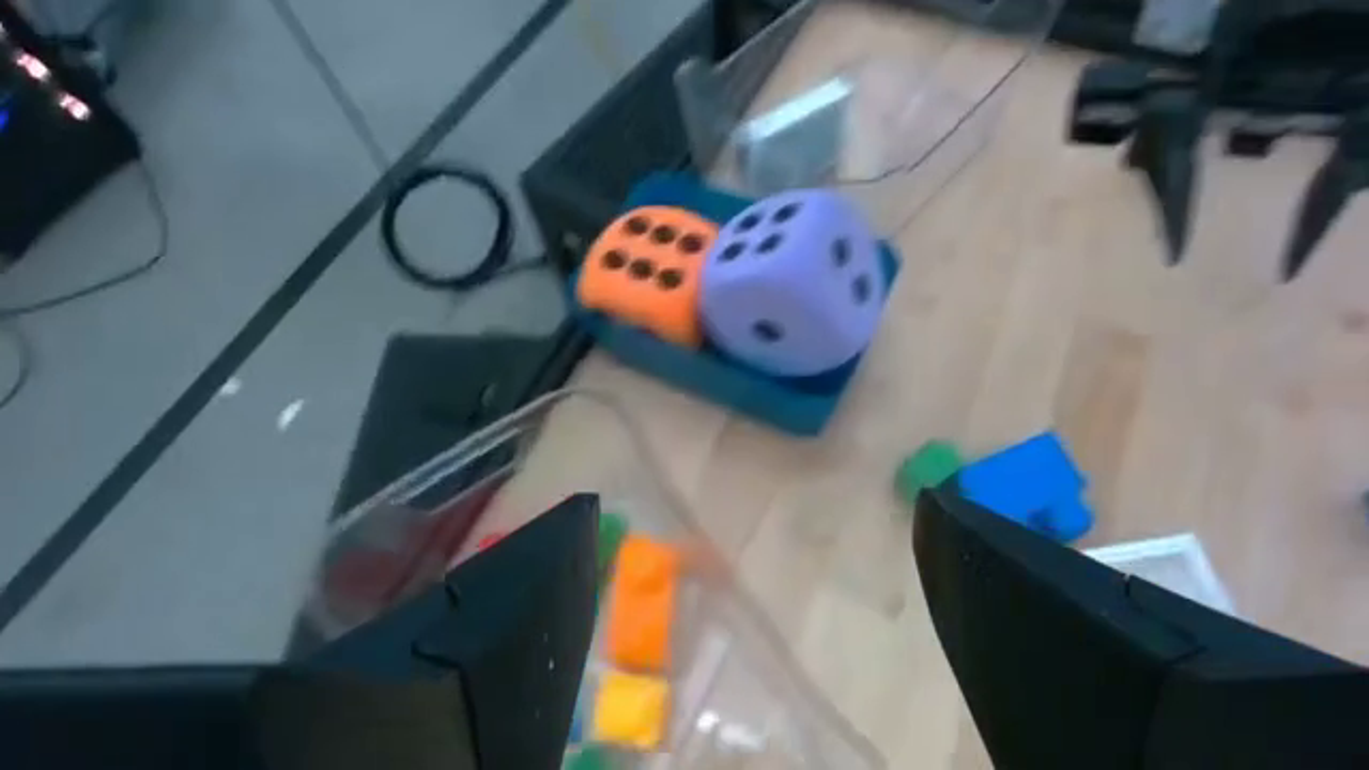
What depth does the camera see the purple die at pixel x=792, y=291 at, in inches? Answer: 14.0
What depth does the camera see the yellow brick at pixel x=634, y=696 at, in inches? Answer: 14.0
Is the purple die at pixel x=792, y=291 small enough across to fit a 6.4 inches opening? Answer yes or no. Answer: yes
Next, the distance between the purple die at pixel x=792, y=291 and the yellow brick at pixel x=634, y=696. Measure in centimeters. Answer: 22.3
